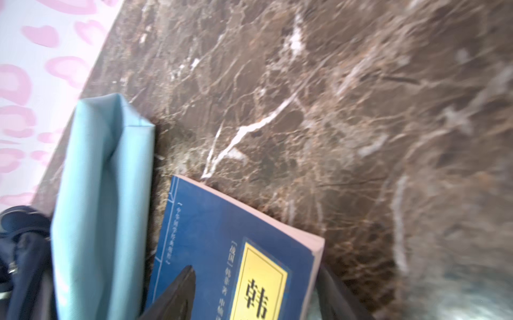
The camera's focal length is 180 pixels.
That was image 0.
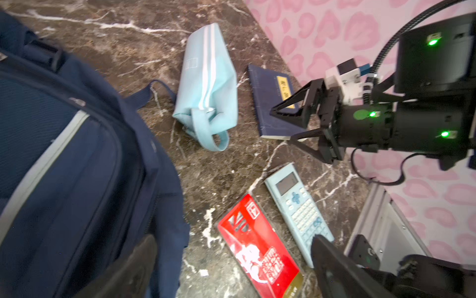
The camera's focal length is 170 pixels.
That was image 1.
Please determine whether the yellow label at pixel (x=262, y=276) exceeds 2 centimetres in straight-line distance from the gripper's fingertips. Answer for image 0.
Nope
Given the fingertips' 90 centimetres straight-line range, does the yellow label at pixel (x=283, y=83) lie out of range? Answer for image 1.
Nope
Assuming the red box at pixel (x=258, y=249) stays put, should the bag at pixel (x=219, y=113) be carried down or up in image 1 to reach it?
Down
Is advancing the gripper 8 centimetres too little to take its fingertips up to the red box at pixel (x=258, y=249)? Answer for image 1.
Yep
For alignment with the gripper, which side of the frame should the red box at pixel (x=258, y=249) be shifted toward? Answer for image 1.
Left
